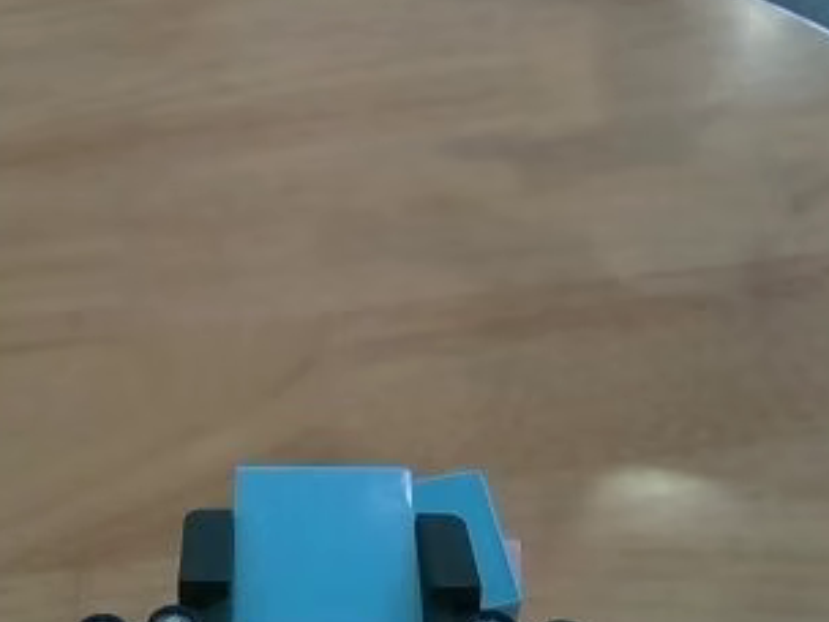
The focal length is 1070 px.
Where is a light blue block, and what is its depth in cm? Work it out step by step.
Position in the image: (328, 587)
Endpoints: (235, 586), (418, 586)
Apparent size = 418 − 235 = 183 px
True size ≈ 2.8 cm
Depth = focal length × true size / apparent size = 1070 × 2.8 / 183 = 16.4 cm
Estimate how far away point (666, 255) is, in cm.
33.1
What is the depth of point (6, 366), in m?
0.335
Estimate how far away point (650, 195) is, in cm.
34.7
